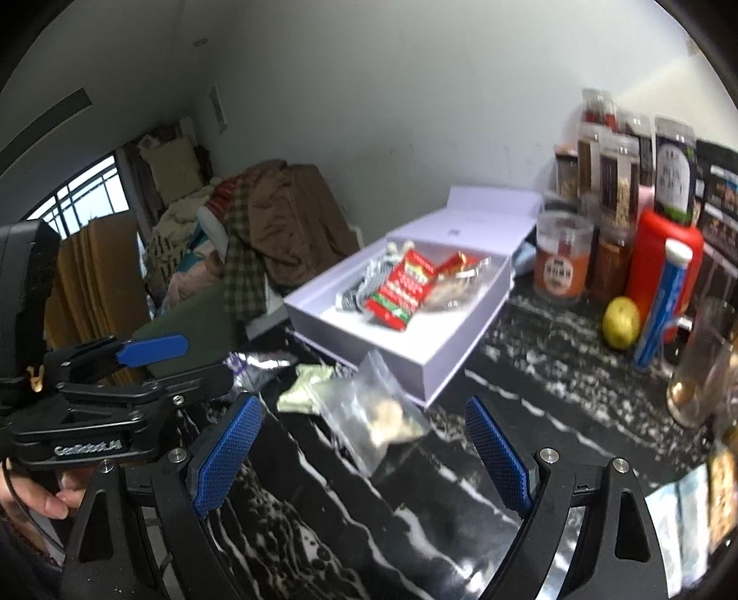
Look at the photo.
Question: Width of the smaller red snack pouch located at (408,284) please. Report lengths in inches. Roughly is fine. Just the number.
Answer: 2

Question: distance camera the jar located at (562,234)
Report lengths in inches. Roughly is fine. Just the number.
Answer: 11

Question: I need to know which of the frosted plastic pouch located at (367,409) and the smaller red snack pouch located at (408,284) is farther from the camera.
Answer: smaller red snack pouch

